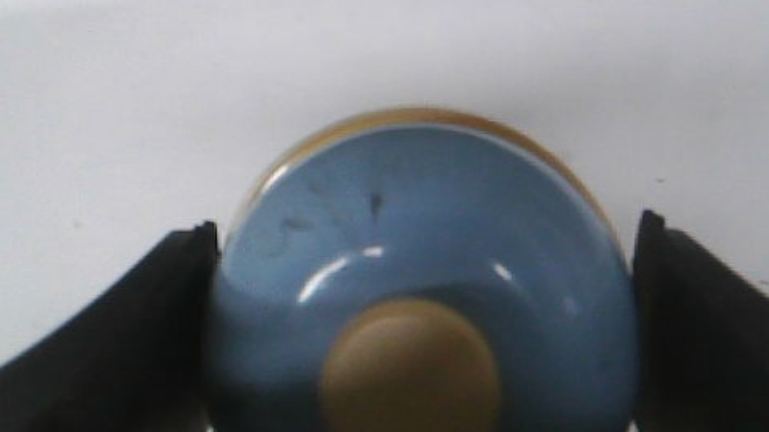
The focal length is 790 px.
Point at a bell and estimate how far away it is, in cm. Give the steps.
Position in the image: (392, 237)
Edges: (209, 317), (635, 317)
Apparent span = 635 - 209 = 426 px
Actual span ≈ 5.2 cm
Depth = focal length × actual span / apparent span = 790 × 5.2 / 426 = 9.6 cm
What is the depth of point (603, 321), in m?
0.094
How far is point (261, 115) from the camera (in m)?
0.222
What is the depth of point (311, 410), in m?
0.089
